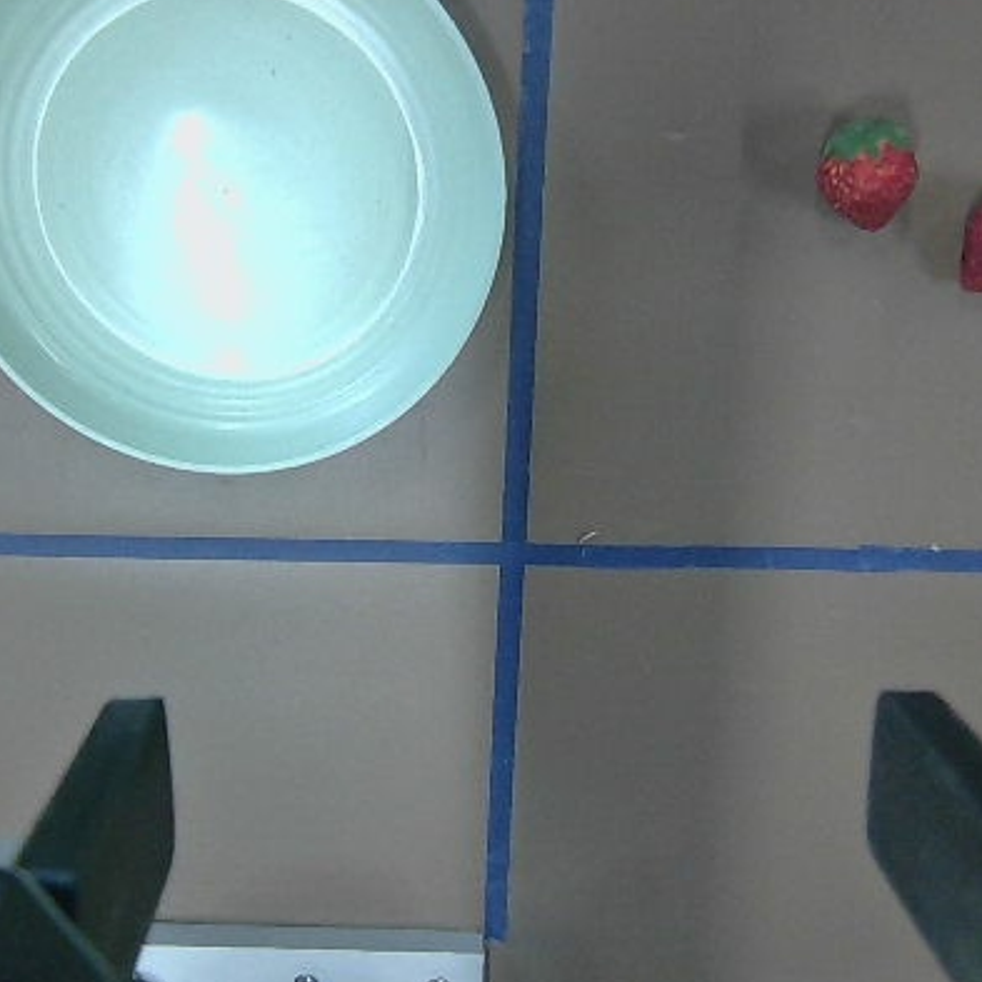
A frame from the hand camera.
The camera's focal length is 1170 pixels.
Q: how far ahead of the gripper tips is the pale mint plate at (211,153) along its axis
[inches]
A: Approximately 10.7 in
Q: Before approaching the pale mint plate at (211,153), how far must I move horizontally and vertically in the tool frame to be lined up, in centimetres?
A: Left by 9.6 cm, up by 8.3 cm
